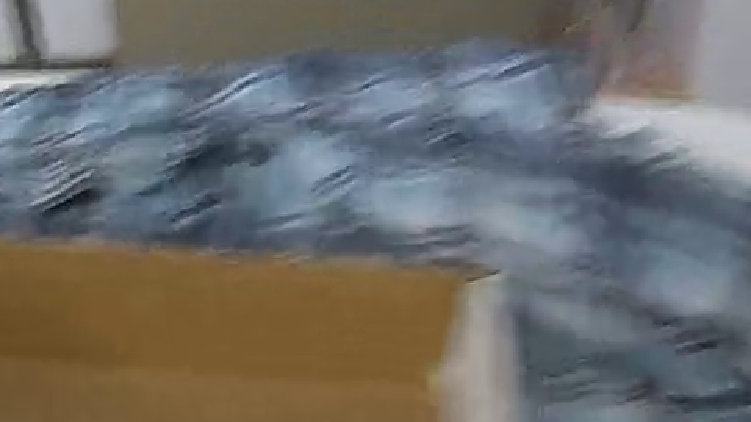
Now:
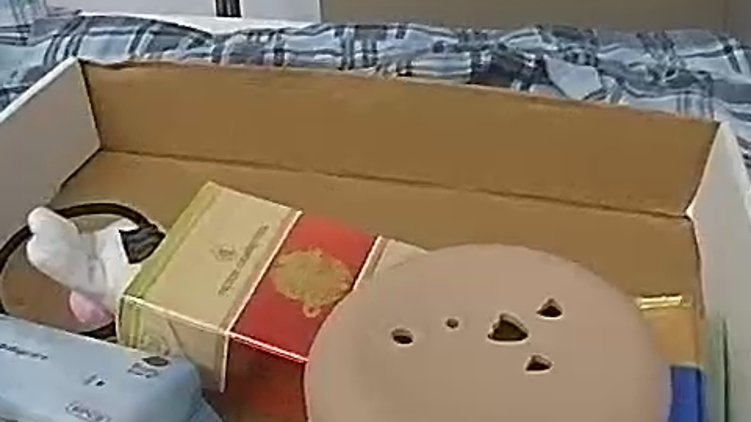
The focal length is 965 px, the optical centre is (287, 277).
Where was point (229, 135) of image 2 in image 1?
out of view
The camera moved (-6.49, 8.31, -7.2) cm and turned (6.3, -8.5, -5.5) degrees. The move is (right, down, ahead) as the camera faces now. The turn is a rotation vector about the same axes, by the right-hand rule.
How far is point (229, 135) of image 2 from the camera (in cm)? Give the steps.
Match in image 1: out of view, so can't triangulate
Depth ≈ 35.1 cm
